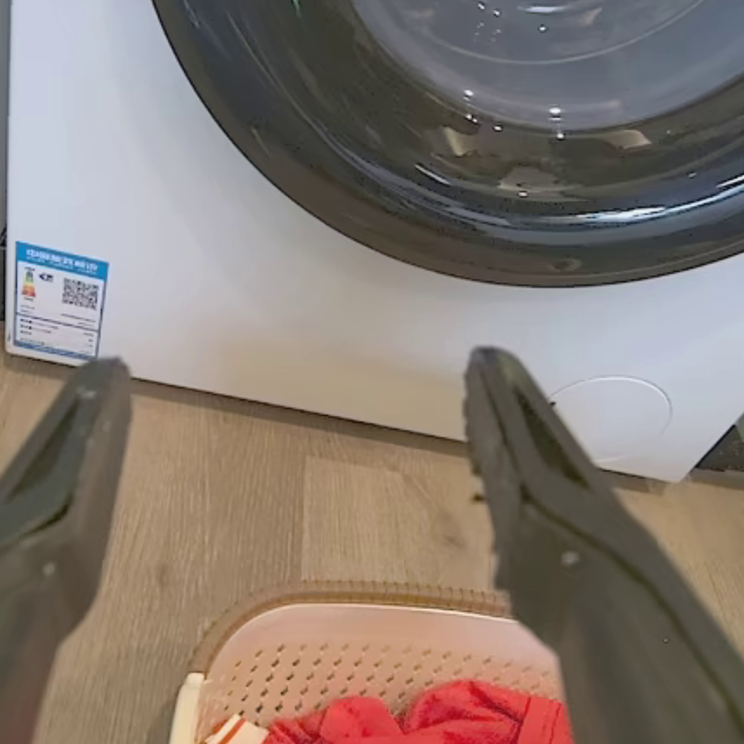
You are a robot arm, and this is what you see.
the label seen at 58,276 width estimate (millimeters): 66
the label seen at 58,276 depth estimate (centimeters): 62.5
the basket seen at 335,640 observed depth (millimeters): 483
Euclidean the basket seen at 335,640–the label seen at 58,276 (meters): 0.322
